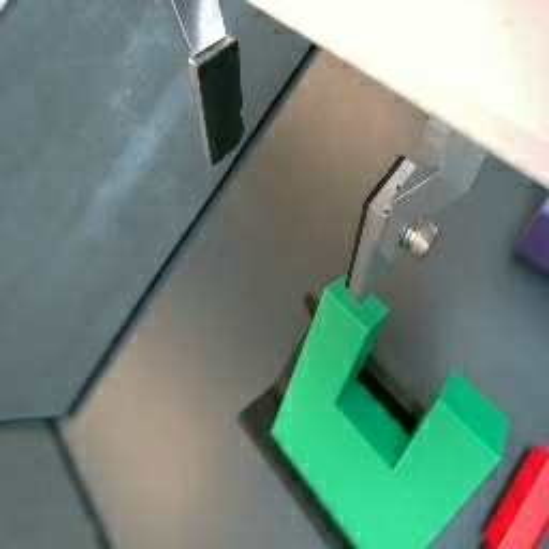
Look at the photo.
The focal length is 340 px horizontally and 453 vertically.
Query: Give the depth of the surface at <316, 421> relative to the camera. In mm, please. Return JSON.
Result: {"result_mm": 210}
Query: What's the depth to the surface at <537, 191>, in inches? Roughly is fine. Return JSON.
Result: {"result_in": 10}
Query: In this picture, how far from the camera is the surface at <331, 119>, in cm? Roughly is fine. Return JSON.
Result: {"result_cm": 33}
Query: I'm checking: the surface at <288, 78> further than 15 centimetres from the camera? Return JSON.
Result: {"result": true}
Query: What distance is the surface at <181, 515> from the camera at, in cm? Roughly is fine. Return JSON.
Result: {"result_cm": 27}
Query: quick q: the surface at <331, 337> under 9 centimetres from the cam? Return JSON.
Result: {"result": false}
